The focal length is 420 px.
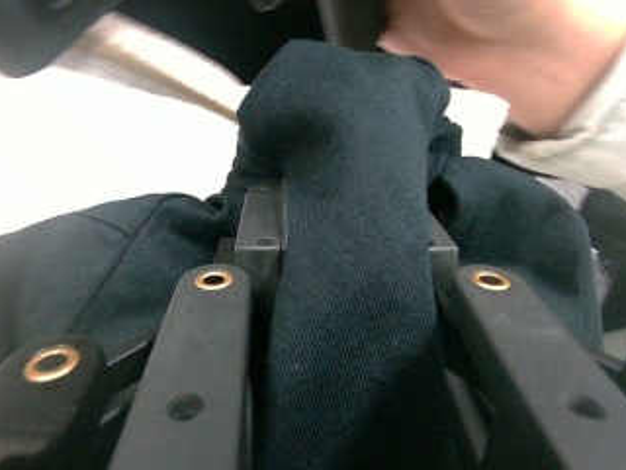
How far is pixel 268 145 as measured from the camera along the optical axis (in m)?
0.103

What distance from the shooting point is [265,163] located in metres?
0.113

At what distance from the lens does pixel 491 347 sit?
61 millimetres

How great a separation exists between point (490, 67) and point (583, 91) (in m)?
0.039

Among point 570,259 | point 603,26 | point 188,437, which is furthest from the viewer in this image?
point 603,26

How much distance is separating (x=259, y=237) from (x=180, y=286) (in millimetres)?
21

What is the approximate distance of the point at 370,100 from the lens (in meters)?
0.096

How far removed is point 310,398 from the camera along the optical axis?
0.072 metres

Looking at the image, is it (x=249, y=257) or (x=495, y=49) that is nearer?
(x=249, y=257)

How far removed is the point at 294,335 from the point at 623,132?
0.184 m

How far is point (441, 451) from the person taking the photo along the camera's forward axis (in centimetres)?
7.5

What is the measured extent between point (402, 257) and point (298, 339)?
24 millimetres

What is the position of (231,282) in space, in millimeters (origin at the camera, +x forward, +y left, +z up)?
(78, 15, -9)

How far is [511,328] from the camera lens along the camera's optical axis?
2.55 inches

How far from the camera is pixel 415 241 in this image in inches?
3.22

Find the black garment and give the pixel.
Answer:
(355, 196)

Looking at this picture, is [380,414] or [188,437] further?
[380,414]

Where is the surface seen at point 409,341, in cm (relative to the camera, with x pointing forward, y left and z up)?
(7.3, -1.6, -1.8)
